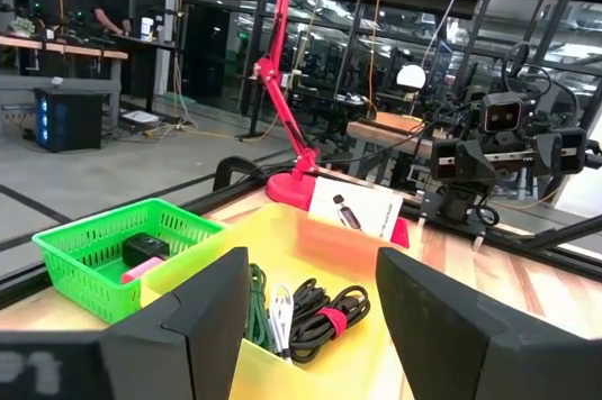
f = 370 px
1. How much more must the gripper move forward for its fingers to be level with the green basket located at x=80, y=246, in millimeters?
223
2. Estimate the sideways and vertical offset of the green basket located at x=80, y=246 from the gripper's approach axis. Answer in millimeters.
left by 209, down by 108
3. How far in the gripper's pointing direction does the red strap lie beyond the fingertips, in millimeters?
190
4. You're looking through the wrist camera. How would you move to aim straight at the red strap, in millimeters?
right by 43, down by 168
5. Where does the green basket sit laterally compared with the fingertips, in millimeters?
left by 209
